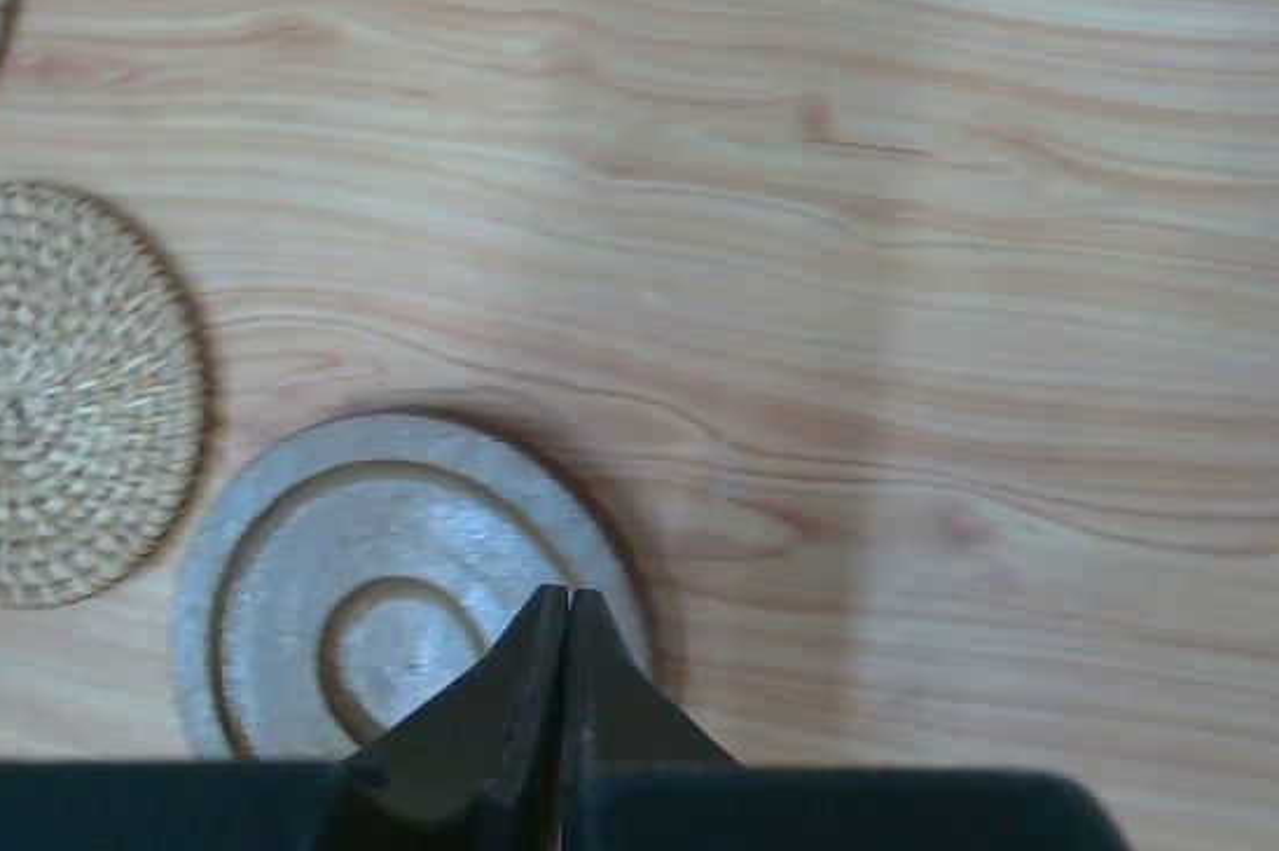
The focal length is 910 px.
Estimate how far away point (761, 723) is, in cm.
18.5
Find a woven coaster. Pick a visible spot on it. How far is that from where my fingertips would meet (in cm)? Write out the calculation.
Where the fingertips would meet: pixel (568, 611), depth ~ 14.9 cm
Woven coaster: pixel (36, 379), depth ~ 21.1 cm
Forward = object depth - fingertip depth = 21.1 - 14.9 = 6.2 cm
Right of the fingertips ~ -12.8 cm
Down from the fingertips ~ -4.6 cm
Distance = sqrt(forward**2 + right**2 + down**2) = sqrt(6.2**2 + (-12.8)**2 + (-4.6)**2) = 14.9 cm
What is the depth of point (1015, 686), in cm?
17.4
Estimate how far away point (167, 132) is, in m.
0.203
